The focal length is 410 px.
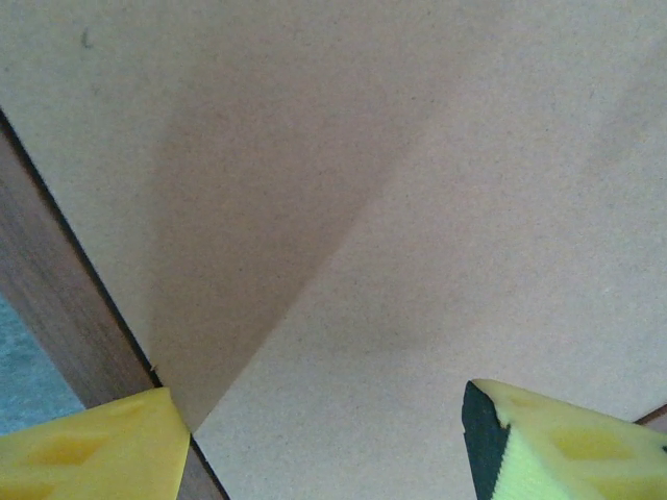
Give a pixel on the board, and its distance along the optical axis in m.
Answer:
(396, 208), 0.096 m

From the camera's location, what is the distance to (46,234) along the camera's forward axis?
0.076 meters

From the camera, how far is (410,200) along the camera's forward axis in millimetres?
96

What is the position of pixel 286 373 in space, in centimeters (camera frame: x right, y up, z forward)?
(-1.1, -3.1, 10.3)

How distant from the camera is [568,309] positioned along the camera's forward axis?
12.4 cm

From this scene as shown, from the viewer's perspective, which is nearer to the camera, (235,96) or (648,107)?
(235,96)

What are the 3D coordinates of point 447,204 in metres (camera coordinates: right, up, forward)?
(0.029, 0.011, 0.099)

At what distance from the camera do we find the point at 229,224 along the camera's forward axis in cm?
8.6

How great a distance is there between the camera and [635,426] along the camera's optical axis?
6.8 cm

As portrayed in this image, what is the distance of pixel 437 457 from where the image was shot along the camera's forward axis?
13.1cm

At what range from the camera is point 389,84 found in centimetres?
8.5

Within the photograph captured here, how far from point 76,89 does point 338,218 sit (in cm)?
5.5

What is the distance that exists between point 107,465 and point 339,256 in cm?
5.8

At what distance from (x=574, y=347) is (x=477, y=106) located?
0.287 feet

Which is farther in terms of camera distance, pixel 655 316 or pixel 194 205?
pixel 655 316

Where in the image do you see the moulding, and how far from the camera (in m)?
[63, 333], 0.084 m

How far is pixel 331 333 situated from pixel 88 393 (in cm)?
5.7

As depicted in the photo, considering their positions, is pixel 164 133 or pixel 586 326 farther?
pixel 586 326

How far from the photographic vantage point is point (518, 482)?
0.215 feet
